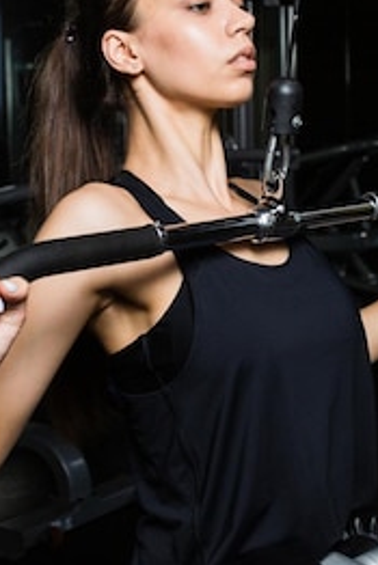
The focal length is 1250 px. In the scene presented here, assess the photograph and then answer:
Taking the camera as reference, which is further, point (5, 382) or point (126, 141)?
point (126, 141)

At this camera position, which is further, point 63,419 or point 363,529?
point 63,419

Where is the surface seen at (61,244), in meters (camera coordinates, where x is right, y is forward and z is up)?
(-0.10, 0.97, 0.03)

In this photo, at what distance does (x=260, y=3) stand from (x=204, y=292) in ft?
14.9

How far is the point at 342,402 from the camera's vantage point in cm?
127

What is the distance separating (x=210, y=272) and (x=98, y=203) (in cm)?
13

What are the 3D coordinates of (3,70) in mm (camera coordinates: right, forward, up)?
(-984, 6593, 1127)

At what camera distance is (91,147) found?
1443 mm

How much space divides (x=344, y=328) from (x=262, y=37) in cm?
457

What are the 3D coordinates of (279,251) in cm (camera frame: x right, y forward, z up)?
(10, 134, 3)

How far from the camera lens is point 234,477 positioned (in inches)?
47.4

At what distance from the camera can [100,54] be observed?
1.40m

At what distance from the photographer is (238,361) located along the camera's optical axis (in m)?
1.19

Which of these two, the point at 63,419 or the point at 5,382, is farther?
the point at 63,419

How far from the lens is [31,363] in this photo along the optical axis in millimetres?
1208

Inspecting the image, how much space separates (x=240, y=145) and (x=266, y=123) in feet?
13.9

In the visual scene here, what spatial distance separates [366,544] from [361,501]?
126mm

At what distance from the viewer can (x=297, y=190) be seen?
5984 mm

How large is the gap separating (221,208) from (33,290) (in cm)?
28

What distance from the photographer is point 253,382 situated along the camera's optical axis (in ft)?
3.93

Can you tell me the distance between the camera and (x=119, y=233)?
101cm
